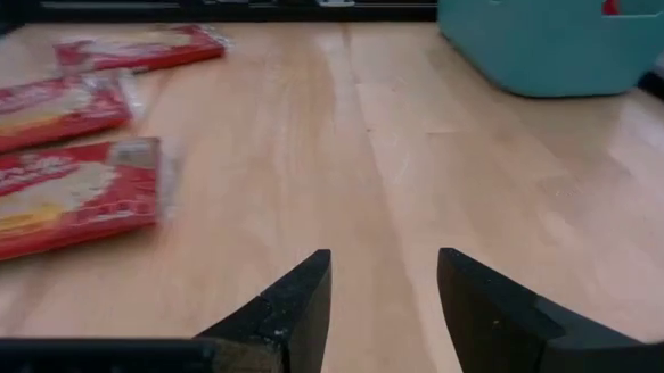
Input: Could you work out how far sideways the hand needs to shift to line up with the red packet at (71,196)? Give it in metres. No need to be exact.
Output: left 0.17 metres
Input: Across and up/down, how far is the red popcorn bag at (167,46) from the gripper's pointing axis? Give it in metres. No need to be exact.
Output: left 0.21 metres, up 0.07 metres
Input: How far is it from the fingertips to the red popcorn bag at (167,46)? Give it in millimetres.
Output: 409 millimetres
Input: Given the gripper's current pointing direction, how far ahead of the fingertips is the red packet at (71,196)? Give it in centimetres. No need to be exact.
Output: 10 centimetres
